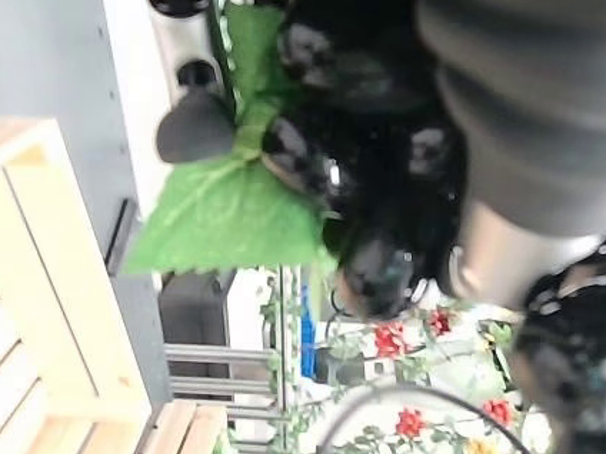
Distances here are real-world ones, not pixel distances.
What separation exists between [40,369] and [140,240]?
0.481m

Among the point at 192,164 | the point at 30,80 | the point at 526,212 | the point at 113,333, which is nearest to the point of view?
the point at 526,212

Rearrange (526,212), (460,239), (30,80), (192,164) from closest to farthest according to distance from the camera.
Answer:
(526,212) → (460,239) → (192,164) → (30,80)

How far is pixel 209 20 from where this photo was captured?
109 mm

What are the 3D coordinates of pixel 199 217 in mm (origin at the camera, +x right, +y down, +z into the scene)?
(-31, -3, 138)

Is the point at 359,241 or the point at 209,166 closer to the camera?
the point at 359,241

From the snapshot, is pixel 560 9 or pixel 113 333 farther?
pixel 113 333

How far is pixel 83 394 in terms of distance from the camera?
53.7 cm

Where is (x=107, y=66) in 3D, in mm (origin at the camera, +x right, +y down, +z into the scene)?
(-301, -249, 745)

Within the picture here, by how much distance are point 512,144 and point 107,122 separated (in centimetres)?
77.2

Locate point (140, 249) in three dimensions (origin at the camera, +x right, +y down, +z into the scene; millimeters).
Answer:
(-48, 7, 139)

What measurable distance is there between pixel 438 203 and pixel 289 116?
38 millimetres

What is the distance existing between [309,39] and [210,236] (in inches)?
2.68

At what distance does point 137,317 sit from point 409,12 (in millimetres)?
841

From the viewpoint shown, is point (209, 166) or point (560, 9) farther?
point (209, 166)

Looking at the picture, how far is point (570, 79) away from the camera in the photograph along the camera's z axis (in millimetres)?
49

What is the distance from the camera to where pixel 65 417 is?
549mm

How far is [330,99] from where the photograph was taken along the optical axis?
96mm

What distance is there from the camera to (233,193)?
0.137m

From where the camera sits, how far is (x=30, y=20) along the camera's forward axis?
579 millimetres

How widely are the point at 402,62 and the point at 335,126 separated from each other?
0.020m

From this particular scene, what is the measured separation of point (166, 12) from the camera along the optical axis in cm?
10.4

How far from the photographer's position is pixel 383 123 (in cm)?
9.7
